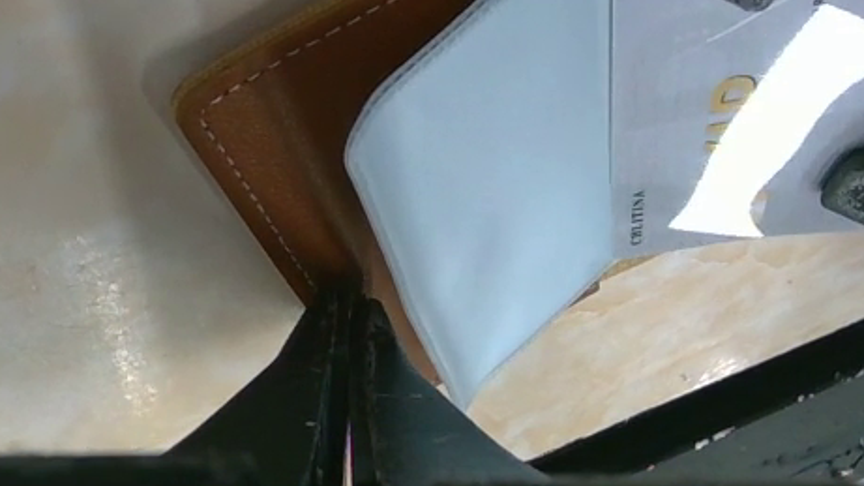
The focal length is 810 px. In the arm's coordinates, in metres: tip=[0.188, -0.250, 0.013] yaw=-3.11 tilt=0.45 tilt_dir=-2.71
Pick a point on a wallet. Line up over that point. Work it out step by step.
Wallet: pixel (445, 222)
Going straight down, the gripper lands at: (333, 298)
Gap right in the image ≈ 0.016 m
Gap up in the image ≈ 0.023 m
Image right, in the arm's axes = (cos(yaw), sin(yaw)) = (cos(-3.11), sin(-3.11)) = (-1.000, -0.032)
Image up, in the arm's axes = (-sin(yaw), cos(yaw)) = (0.032, -1.000)
Move = gap right × image right + gap up × image up = 0.016 × (-1.000, -0.032) + 0.023 × (0.032, -1.000) = (-0.015, -0.024) m
New position = tip + move = (0.188, -0.250) + (-0.015, -0.024) = (0.173, -0.274) m
Length of the move = √((-0.015)² + (-0.024)²) = 0.028 m
Lined up before moving (within 0.02 m)? 0.028 ≥ 0.02, so no
